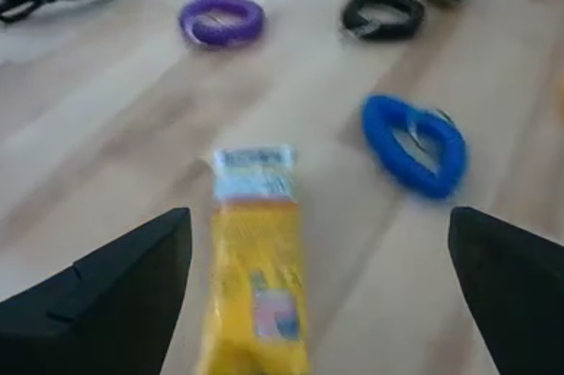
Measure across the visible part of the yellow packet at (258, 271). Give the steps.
Actual size ≈ 2.9 cm
Opposite edges: (211, 271), (302, 271)
Size in the image = 302 - 211 = 91 px
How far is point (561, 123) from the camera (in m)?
0.223
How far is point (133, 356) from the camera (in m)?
0.075
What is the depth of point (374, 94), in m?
0.226
